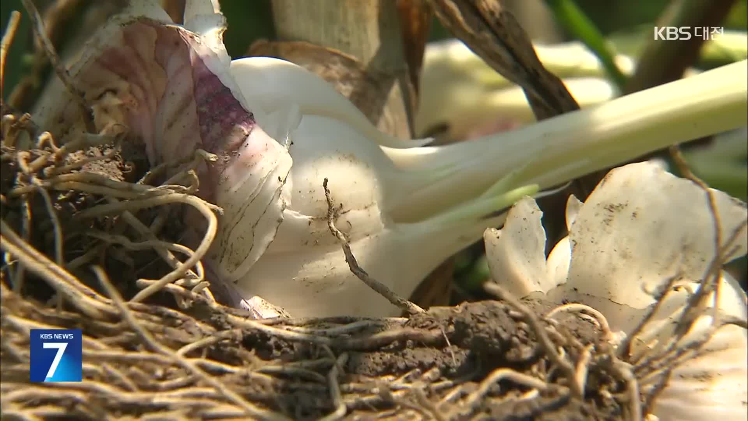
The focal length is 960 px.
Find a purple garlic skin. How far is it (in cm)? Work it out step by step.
Pixel: (179, 124)
Endpoints: (96, 36), (280, 222)
Apparent size = sqrt((280 - 96)^2 + (222 - 36)^2) = 262 px
Actual size ≈ 3.4 cm
Distance = focal length * actual size / apparent size = 960 * 3.4 / 262 = 12.5 cm
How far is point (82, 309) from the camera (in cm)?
11.1
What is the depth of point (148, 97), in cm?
13.1
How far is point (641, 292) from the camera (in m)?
0.127
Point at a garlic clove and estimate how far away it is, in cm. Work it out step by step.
Pixel: (304, 94)
Endpoints: (231, 61), (426, 144)
Apparent size = sqrt((426 - 231)^2 + (144 - 61)^2) = 212 px
Actual size ≈ 2.9 cm
Distance = focal length * actual size / apparent size = 960 * 2.9 / 212 = 13.1 cm
